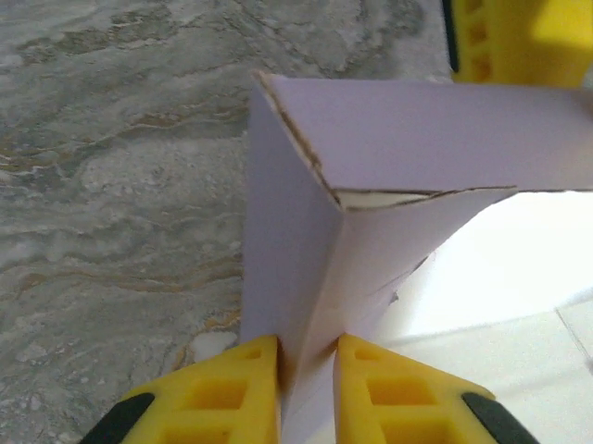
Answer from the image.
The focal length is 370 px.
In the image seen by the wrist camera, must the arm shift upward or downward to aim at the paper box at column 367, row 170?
up
